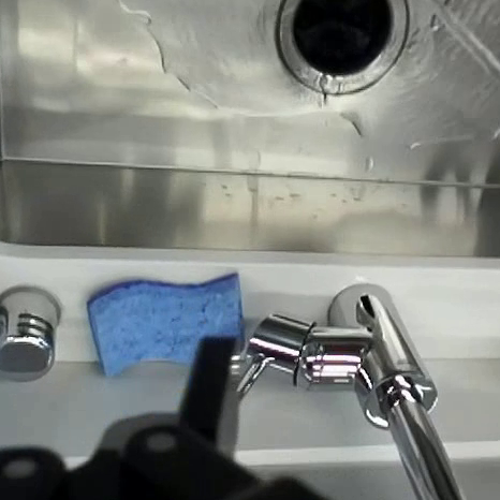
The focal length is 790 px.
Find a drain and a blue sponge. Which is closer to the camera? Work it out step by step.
Drain: at (341, 16), depth ≈ 67.4 cm
Blue sponge: at (156, 317), depth ≈ 56.7 cm
Comparison: 56.7 < 67.4
Closer to the camera: blue sponge
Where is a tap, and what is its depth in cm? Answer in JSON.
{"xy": [356, 352], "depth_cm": 55.0}
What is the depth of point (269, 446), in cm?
55.5
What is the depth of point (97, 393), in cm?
57.3
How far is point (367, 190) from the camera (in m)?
0.756
